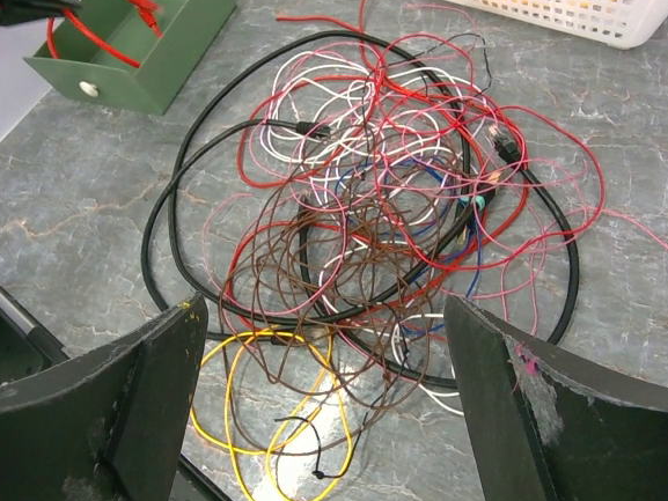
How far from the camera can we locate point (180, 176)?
458mm

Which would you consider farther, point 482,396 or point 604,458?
point 482,396

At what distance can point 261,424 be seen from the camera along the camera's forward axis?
33.4cm

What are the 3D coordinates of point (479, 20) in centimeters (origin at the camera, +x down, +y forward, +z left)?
(-23.4, 45.4, -14.8)

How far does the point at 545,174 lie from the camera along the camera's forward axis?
36.2 cm

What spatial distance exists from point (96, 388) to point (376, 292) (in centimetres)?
28.4

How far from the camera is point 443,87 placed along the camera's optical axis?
1.379 ft

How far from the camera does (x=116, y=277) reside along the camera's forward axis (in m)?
0.43

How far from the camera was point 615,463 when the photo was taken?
0.06 m

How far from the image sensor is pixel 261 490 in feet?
1.03

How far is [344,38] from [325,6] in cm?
6.9

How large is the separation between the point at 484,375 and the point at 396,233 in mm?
262

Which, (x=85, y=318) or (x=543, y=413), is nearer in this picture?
(x=543, y=413)

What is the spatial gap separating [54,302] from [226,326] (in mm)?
193

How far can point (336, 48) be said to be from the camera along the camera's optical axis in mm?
491

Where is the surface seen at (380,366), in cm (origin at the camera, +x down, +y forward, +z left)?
(8.4, 32.8, -3.3)
